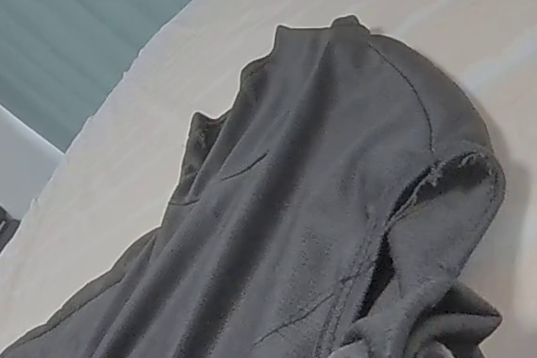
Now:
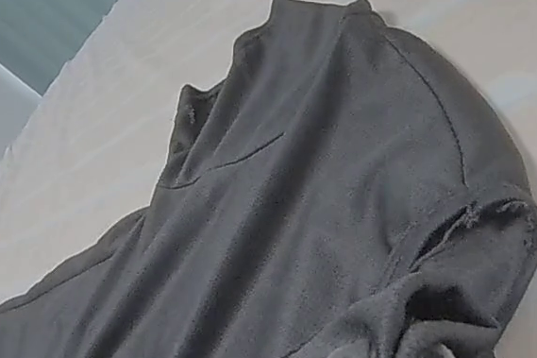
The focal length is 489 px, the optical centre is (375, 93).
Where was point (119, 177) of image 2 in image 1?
[137, 207]
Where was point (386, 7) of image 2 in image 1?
[375, 23]
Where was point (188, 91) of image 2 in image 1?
[198, 118]
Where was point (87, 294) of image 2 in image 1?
[103, 311]
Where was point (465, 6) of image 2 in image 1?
[443, 11]
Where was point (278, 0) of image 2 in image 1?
[281, 31]
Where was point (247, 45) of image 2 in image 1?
[253, 74]
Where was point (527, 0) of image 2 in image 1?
out of view
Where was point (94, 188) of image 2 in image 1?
[114, 221]
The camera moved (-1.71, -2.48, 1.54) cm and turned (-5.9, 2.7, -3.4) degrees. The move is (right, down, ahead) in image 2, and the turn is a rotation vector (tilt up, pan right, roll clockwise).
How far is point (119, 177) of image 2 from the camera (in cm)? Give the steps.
In image 1: (137, 207)
Lens distortion: too large to triangulate
Depth by eye ≈ 39.1 cm
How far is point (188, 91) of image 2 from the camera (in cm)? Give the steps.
In image 1: (198, 118)
Lens distortion: too large to triangulate
Depth by eye ≈ 34.3 cm
